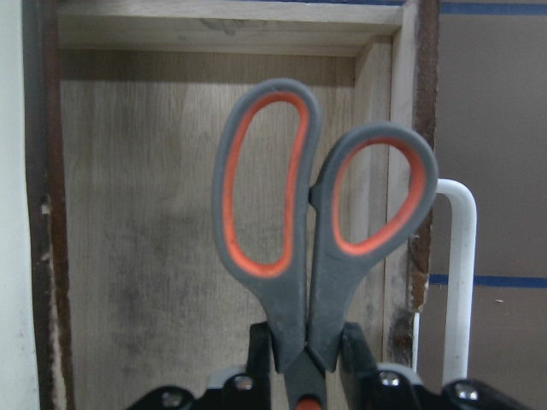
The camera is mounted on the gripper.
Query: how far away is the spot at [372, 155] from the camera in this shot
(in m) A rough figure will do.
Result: about 0.20 meters
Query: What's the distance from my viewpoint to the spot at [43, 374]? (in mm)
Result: about 153 millimeters
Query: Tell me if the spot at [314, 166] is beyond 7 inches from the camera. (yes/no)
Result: yes
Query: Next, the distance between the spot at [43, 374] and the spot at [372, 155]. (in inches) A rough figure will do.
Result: about 7 inches
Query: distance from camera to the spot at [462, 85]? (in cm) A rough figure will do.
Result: about 35 centimeters
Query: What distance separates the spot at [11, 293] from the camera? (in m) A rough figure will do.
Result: about 0.14 meters
